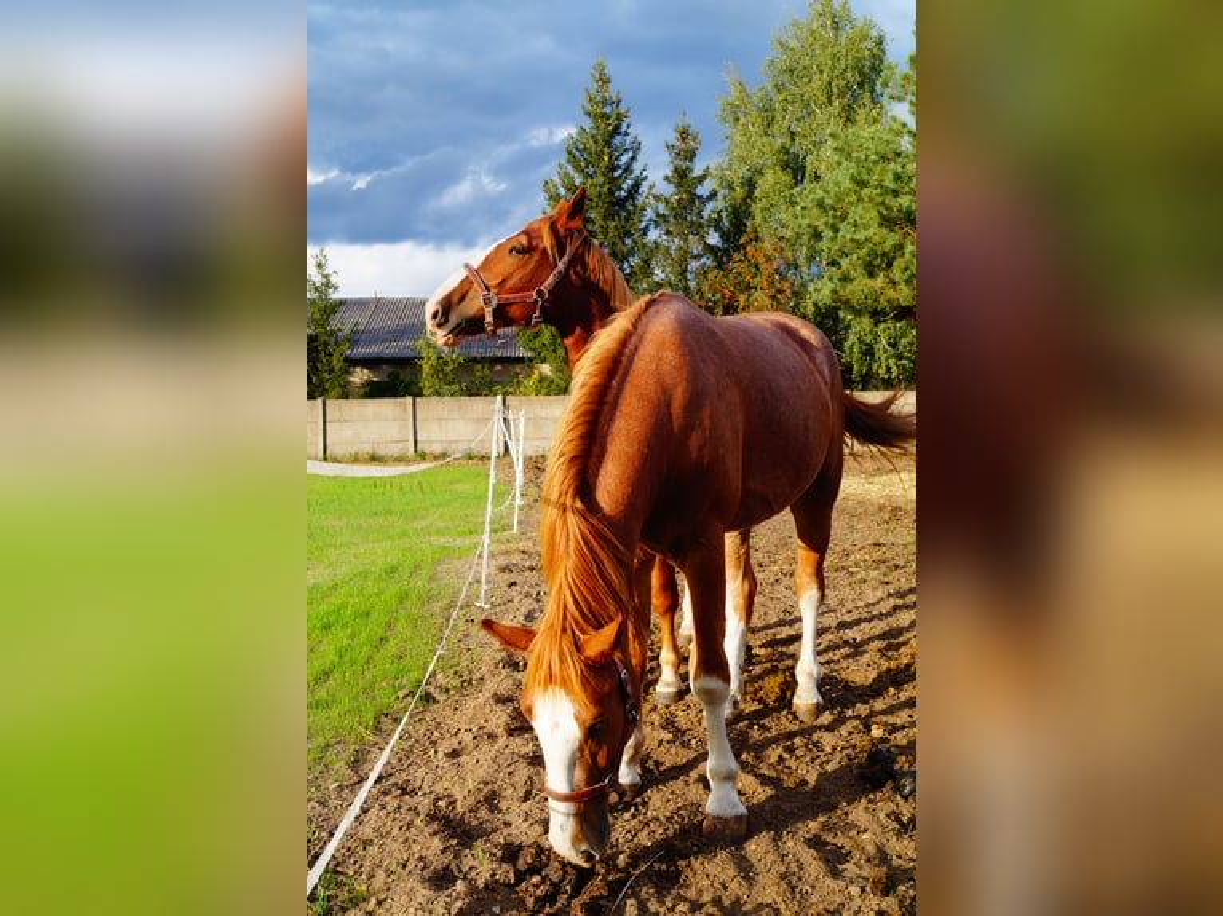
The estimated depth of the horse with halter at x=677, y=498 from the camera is 2.95 meters.
